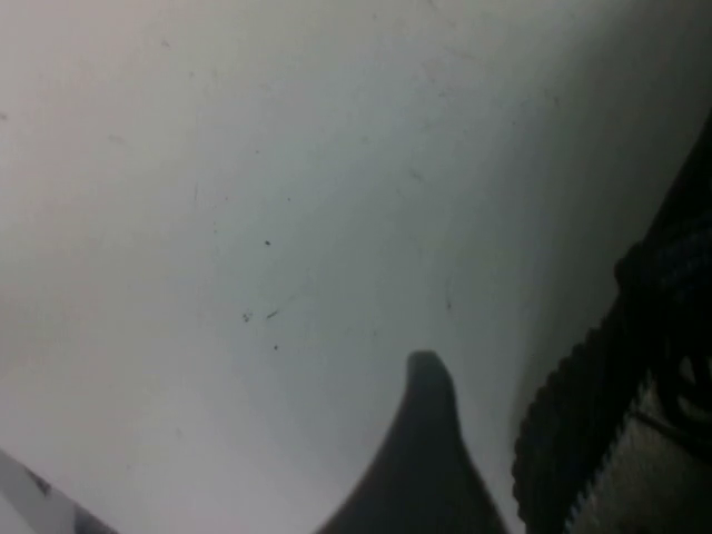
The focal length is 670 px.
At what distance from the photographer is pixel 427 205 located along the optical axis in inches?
9.21

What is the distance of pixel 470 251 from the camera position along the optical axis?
231 millimetres

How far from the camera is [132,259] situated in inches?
11.06

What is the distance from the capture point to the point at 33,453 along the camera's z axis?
1.049ft

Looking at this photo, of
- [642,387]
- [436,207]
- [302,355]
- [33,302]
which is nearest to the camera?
[642,387]

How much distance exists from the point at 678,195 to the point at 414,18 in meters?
0.102

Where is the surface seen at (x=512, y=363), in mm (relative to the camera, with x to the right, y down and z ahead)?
(57, 31, 232)

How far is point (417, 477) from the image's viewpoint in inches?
2.97

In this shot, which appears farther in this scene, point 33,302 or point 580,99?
point 33,302

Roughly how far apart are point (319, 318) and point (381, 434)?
50 mm

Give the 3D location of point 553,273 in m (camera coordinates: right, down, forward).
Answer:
(0.069, 0.000, 0.223)

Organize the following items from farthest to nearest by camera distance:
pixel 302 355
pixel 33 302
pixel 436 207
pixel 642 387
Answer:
1. pixel 33 302
2. pixel 302 355
3. pixel 436 207
4. pixel 642 387

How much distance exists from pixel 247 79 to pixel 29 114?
10.5cm

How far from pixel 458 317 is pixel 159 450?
0.482ft

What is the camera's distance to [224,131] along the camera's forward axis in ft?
0.843

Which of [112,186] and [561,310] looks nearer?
[561,310]

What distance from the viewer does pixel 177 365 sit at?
0.925 feet

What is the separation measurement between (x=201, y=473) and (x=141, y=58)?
0.172 m

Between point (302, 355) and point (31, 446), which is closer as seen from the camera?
point (302, 355)

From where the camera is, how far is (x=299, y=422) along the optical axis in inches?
10.46

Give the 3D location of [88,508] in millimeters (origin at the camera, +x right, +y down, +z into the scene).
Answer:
(-120, 109, 315)

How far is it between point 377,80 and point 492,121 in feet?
0.140

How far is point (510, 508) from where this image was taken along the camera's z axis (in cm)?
24.2
